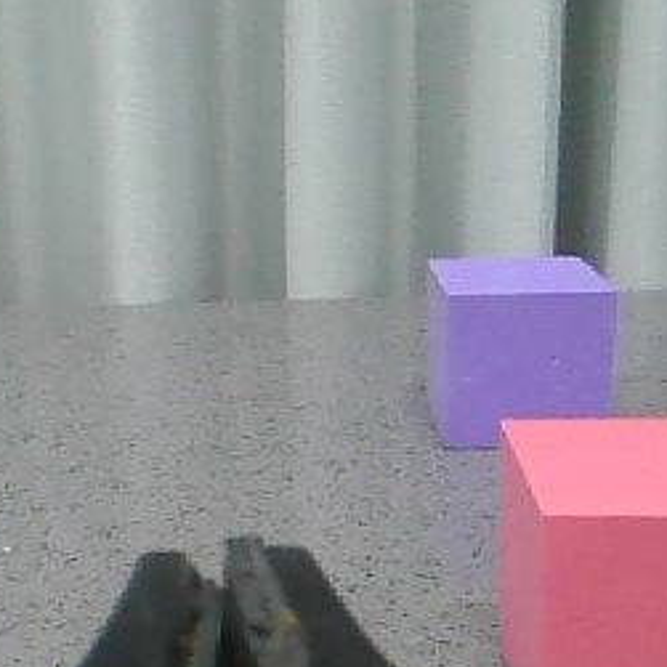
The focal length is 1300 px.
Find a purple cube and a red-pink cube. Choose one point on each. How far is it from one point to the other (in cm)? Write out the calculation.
Purple cube: pixel (519, 325), depth: about 47.3 cm
Red-pink cube: pixel (660, 543), depth: about 27.8 cm
Gap in the image plane: about 5.1 cm
Depth gap = 47.3 - 27.8 = 19.5 cm
Straight-line distance = sqrt(gap in the image plane^2 + depth gap^2) = sqrt(5.1^2 + 19.5^2) = 20.2 cm
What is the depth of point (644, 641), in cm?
28.5
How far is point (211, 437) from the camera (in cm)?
50.7
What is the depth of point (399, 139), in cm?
71.4
